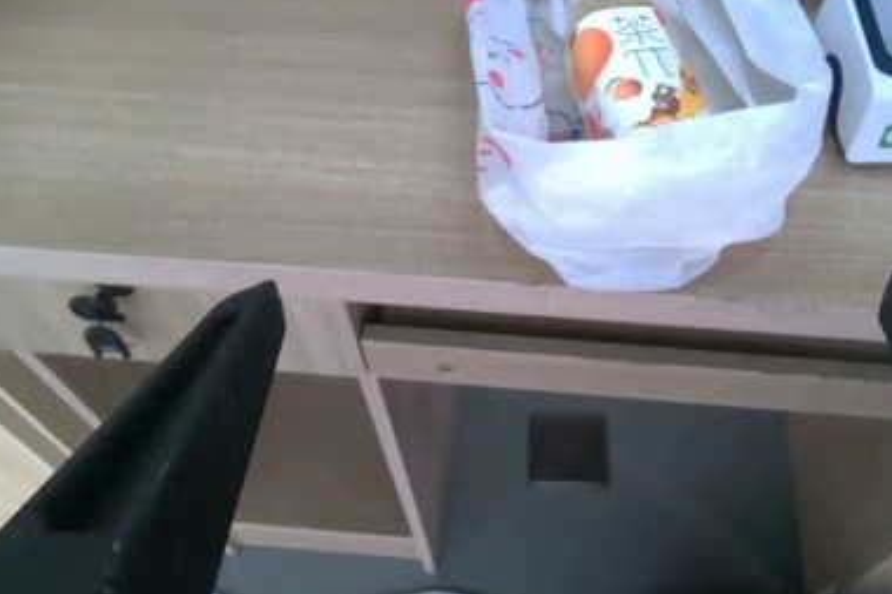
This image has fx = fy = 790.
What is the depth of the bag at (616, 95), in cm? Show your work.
True span ~ 17.5 cm
Endpoints: (477, 95), (829, 95)
Apparent span = 829 - 477 = 352 px
Depth = focal length * true span / apparent span = 790 * 17.5 / 352 = 39.3 cm
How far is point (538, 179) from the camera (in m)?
0.362
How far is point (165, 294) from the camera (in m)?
0.473
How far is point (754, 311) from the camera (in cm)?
42.4
